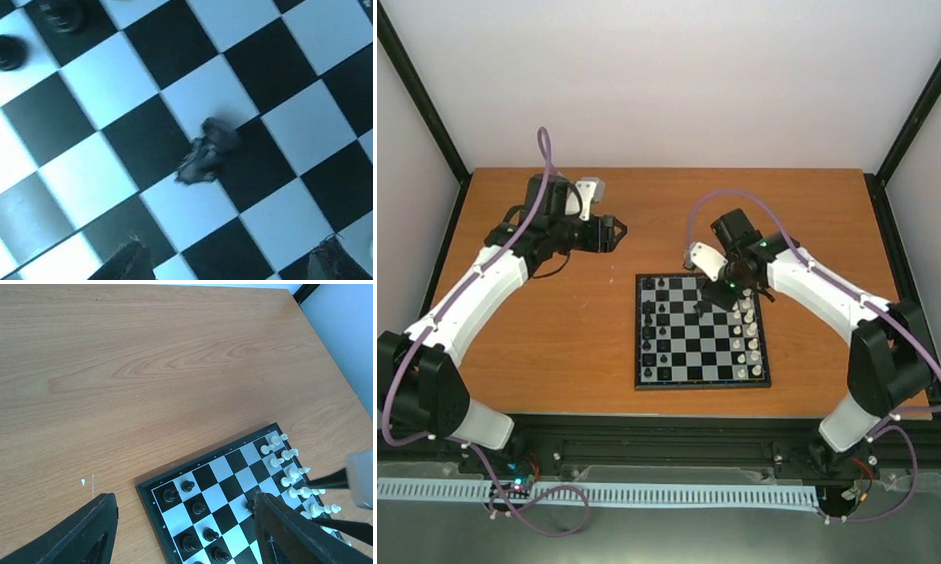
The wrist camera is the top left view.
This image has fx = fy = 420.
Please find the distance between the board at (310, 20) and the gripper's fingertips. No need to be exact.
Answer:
12cm.
